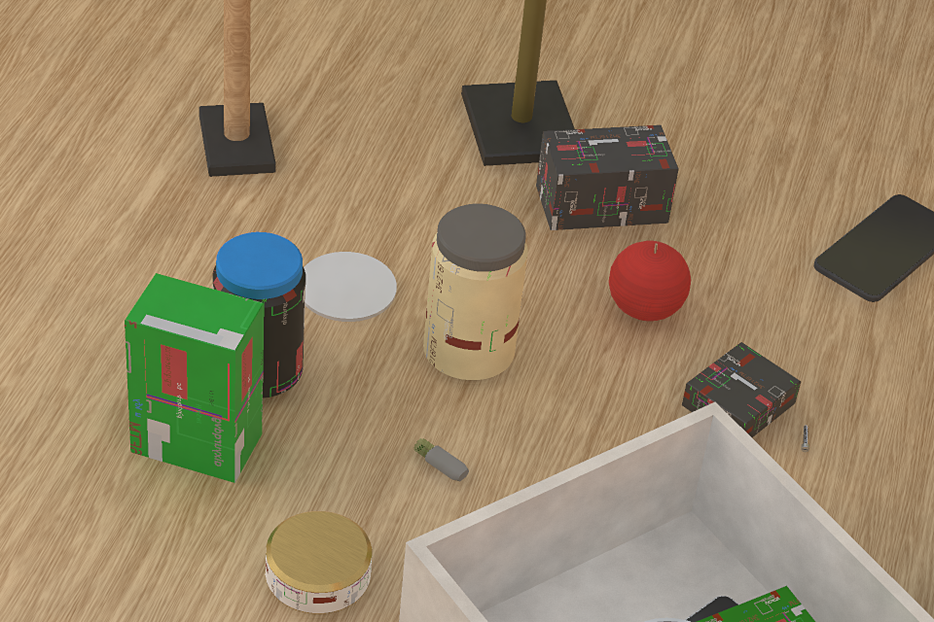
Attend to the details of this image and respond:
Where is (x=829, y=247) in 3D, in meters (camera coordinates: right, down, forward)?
(0.353, -0.062, 2.029)

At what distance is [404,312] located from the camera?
192.4 cm

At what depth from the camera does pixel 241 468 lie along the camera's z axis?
1762 mm

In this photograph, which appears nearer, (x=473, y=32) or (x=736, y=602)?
(x=736, y=602)

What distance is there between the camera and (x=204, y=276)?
1.939 metres

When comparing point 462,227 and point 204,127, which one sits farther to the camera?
point 204,127

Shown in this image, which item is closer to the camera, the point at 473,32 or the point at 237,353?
the point at 237,353

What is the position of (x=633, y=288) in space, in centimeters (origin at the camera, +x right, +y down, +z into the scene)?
(15.2, -2.1, 189.7)

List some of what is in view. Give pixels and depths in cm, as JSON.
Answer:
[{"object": "phone", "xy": [880, 249], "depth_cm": 203.0}]

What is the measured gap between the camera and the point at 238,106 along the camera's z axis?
203.6 centimetres

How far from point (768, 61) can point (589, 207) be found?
366 millimetres

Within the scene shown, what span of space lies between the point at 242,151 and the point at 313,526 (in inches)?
20.08

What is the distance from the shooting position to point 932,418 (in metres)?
1.875

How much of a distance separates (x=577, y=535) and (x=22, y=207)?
2.171ft

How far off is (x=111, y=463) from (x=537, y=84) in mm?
667

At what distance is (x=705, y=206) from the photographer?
2.071 meters

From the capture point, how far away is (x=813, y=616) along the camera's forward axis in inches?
65.47

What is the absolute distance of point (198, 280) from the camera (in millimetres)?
1934
